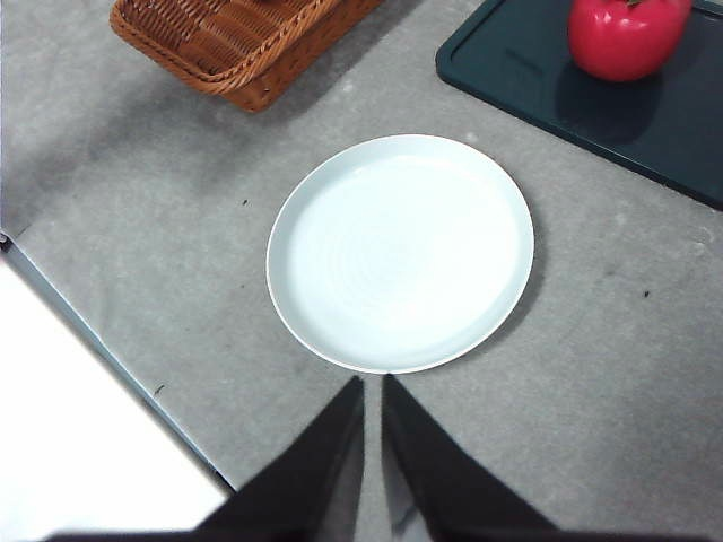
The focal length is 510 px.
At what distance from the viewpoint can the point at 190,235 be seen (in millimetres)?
417

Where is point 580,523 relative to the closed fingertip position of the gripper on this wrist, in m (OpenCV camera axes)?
(0.112, 0.107, 0.152)

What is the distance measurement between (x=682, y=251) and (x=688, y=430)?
11.2 centimetres

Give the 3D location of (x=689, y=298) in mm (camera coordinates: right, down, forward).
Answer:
(195, 18, 313)

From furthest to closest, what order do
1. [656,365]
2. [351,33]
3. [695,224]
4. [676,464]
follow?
[351,33]
[695,224]
[656,365]
[676,464]

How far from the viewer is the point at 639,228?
339 millimetres

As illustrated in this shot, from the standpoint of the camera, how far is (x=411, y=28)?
466 mm

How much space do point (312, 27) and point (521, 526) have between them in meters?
0.43

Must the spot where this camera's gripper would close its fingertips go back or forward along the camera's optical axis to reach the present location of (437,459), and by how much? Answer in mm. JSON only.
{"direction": "back", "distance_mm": 40}

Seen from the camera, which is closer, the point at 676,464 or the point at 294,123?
the point at 676,464

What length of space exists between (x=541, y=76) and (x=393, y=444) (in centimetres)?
38.7

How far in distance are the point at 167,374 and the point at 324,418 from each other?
304mm

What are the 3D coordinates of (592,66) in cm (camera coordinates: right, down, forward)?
(16.0, -14.7, 36.9)

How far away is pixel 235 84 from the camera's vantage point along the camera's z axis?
1.307 feet

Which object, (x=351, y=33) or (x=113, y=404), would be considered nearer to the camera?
(x=113, y=404)

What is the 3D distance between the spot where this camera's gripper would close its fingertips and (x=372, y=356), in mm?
212

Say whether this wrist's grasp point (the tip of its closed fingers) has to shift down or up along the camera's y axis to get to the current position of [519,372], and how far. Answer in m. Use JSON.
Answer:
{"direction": "down", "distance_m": 0.034}

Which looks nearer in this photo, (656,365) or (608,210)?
(656,365)

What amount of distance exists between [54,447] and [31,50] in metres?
0.47

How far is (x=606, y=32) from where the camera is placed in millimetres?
345

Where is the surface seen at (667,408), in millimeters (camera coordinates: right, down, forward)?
(168, 79, 290)

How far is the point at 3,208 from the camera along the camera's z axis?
0.48m

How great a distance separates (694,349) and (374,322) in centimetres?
19.3

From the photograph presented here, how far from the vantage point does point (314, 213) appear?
0.39 meters

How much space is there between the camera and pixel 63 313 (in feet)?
1.35

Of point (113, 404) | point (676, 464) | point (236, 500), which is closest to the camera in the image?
point (236, 500)

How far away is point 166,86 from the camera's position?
0.50 m
